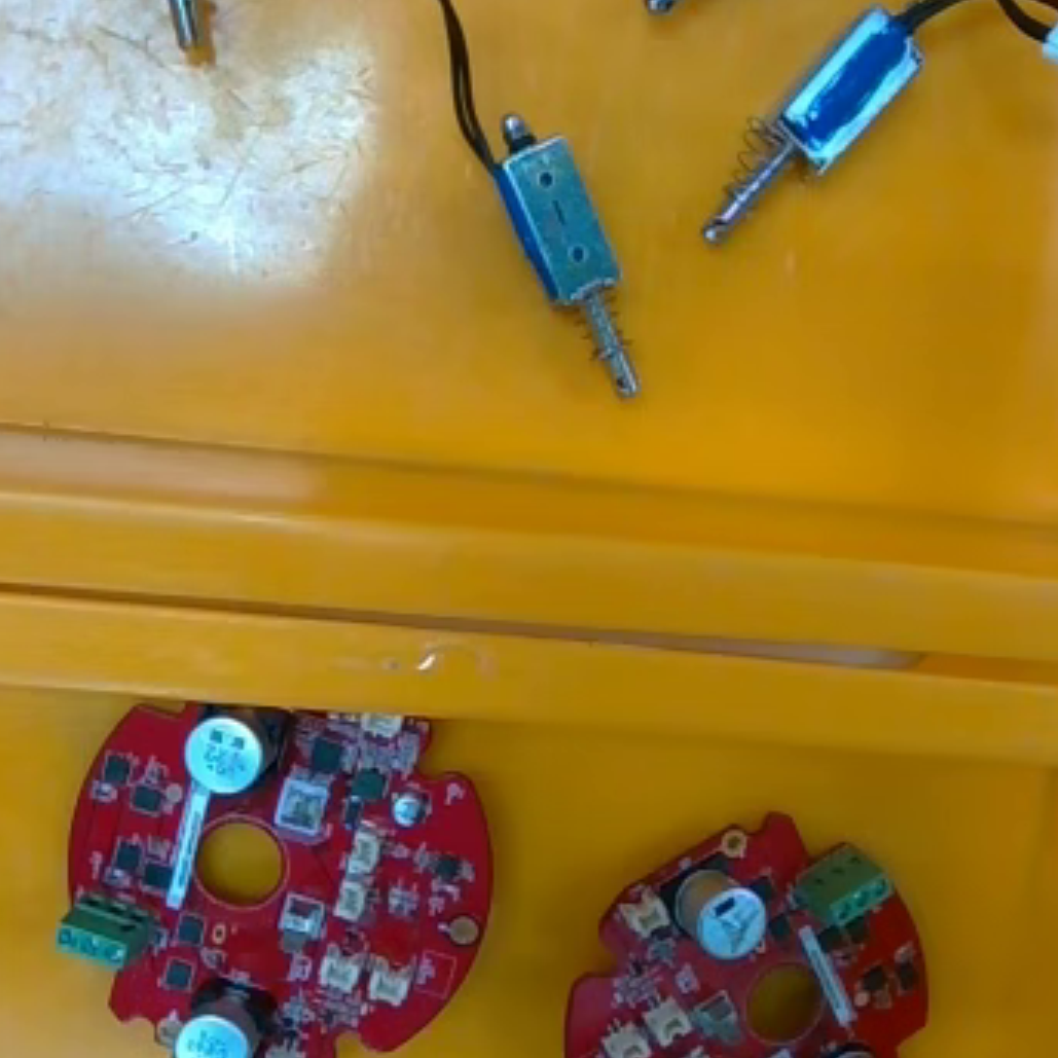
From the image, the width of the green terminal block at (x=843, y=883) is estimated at 0.7 inches.
